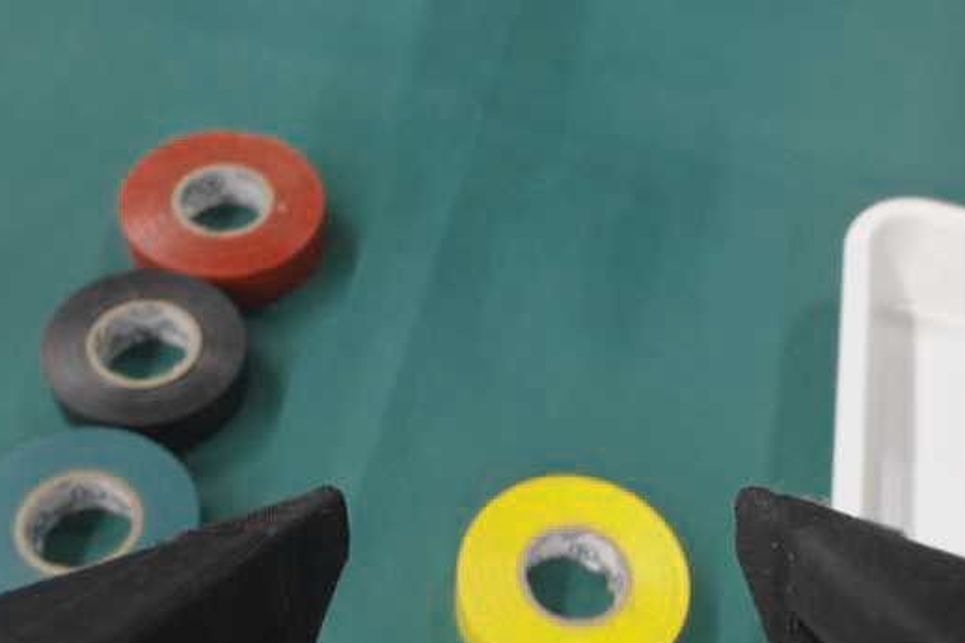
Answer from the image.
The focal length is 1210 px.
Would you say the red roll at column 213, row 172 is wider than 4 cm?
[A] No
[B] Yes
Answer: B
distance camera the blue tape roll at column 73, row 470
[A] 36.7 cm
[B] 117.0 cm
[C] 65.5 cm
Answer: A
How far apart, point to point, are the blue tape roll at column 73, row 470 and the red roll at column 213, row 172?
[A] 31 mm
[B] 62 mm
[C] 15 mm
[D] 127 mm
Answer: D
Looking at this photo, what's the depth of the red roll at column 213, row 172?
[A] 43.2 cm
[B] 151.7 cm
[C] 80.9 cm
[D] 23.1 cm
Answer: A
